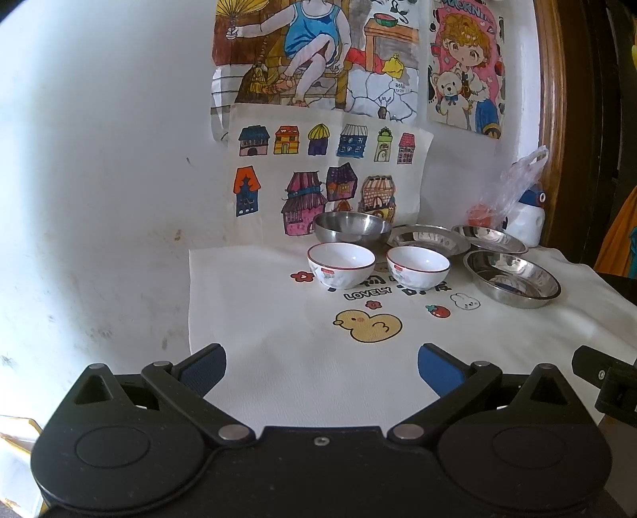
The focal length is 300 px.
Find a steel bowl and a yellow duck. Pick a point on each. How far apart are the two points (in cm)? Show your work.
Steel bowl: pixel (514, 281), depth ≈ 42.3 cm
Yellow duck: pixel (368, 330), depth ≈ 31.0 cm
Gap in the image plane ≈ 27.6 cm
Depth gap = 42.3 − 31.0 = 11.3 cm
Straight-line distance = √(gap in the image plane² + depth gap²) = √(27.6² + 11.3²) = 29.8 cm
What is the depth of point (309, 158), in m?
0.478
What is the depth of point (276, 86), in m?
0.408
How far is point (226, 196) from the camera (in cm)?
45.9
